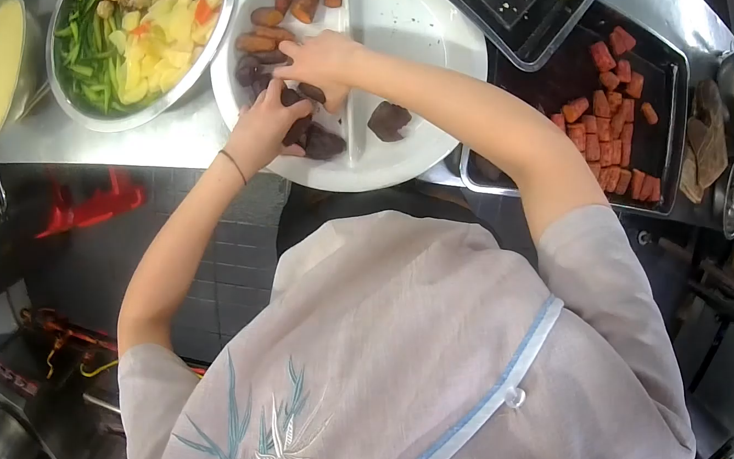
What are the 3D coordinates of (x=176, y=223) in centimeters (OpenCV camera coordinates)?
(-19.9, -0.5, 31.5)

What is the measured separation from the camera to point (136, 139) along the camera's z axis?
1.500 feet

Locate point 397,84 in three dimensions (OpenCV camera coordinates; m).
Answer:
(0.031, -0.144, 0.316)

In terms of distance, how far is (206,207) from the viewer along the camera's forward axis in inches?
12.97

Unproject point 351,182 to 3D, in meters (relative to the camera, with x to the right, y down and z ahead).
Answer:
(-0.021, -0.065, 0.463)

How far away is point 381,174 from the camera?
464 millimetres

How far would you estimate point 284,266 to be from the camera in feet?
1.16

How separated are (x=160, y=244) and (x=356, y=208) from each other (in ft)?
0.80

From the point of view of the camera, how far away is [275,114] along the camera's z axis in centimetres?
36.7

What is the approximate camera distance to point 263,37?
391 mm

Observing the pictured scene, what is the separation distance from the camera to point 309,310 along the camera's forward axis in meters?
0.26

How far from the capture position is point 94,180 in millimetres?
1053

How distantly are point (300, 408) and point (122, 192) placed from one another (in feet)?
4.71

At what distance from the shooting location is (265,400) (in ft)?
0.63

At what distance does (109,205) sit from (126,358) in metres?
1.26

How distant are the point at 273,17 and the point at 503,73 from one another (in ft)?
1.20
